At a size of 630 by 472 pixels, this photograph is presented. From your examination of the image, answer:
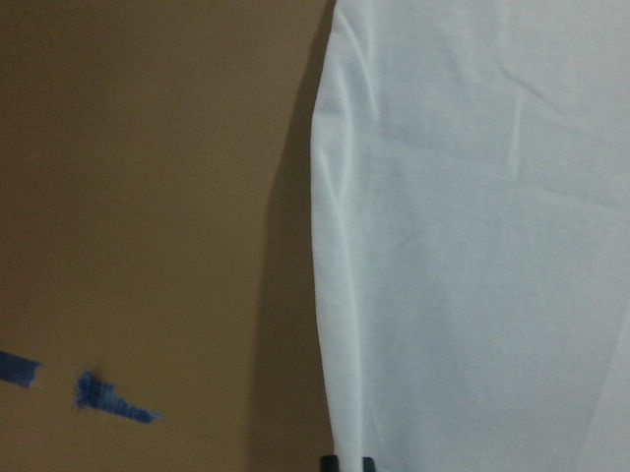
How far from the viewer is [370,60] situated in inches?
6.82

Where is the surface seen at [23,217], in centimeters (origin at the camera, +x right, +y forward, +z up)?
(-10.8, 16.9, 0.8)

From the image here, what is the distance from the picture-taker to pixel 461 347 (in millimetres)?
171

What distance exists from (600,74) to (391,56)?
0.263 ft

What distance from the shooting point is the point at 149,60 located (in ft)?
0.564

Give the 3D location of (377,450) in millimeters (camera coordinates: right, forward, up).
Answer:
(23, 170, -79)

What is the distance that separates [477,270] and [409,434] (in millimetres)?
66

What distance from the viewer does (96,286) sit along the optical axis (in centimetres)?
16.9

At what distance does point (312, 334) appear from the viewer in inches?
6.68

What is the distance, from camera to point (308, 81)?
0.566 ft

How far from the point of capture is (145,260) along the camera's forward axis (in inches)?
6.68

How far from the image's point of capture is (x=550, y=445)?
0.170 m

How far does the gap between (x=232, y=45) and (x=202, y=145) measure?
0.129ft

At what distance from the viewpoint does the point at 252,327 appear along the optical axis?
0.170 meters

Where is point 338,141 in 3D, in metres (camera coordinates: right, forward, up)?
(0.009, 0.172, 0.037)

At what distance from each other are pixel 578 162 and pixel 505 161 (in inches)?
1.09

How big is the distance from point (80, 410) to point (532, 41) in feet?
0.716

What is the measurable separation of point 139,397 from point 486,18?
0.193 meters
